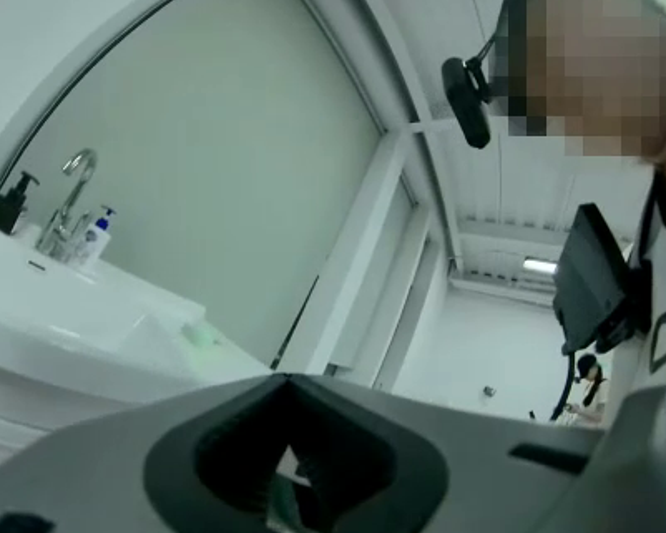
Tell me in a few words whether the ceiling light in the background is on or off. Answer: It is on
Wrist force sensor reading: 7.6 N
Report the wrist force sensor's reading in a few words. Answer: 7.6 N
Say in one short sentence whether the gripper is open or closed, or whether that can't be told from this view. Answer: It can't be told clearly from this view whether the gripper is open or closed.
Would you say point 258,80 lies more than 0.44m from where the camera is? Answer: Yes.
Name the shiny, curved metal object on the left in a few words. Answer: A chrome tap
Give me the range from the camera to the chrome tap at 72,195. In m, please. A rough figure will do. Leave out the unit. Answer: 0.38
